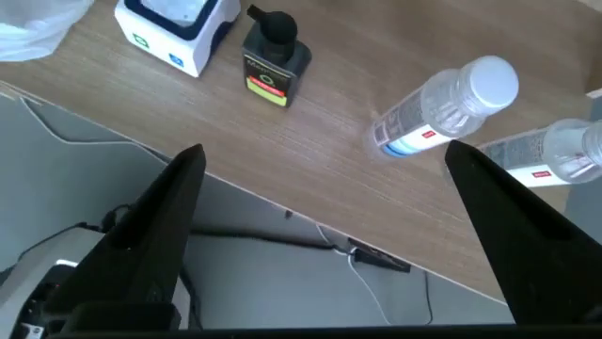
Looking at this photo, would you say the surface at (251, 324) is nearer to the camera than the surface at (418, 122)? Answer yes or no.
no

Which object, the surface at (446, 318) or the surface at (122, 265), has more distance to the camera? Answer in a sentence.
The surface at (446, 318), it's more distant.

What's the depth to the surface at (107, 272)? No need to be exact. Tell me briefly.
About 3 inches from the camera.

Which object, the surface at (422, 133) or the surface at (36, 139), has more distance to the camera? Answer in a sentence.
That would be the surface at (36, 139).

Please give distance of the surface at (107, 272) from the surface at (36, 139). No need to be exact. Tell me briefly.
About 45 inches apart.

